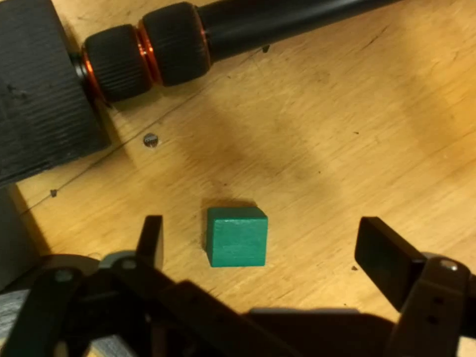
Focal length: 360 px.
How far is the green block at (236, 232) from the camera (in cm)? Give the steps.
Real size ≈ 3.7 cm
Endpoints: (236, 207), (236, 267)
Apparent size = 267 − 207 = 60 px
Depth = focal length × real size / apparent size = 360 × 3.7 / 60 = 22.2 cm
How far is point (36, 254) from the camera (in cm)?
22.2
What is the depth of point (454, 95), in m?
0.236
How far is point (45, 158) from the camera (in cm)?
18.2
